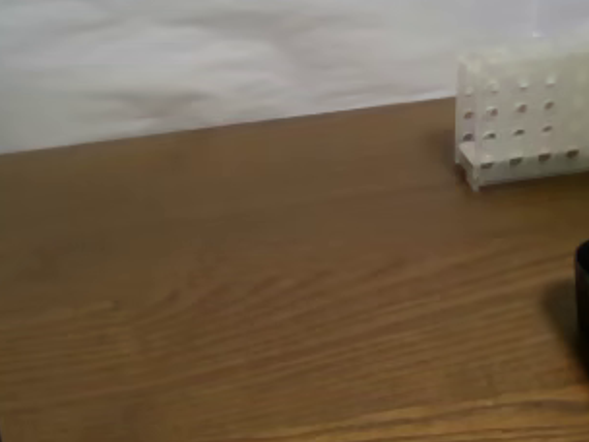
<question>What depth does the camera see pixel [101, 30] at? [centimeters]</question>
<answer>Pixel [101, 30] sits about 57.9 cm away.</answer>
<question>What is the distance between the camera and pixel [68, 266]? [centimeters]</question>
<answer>Approximately 44.6 cm.</answer>
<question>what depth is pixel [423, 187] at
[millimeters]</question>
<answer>It's 487 mm away.</answer>
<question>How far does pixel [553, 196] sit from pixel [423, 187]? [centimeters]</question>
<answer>It comes to 9.5 cm.</answer>
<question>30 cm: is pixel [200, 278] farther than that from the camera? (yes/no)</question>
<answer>Yes</answer>
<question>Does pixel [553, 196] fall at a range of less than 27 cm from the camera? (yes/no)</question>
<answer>No</answer>
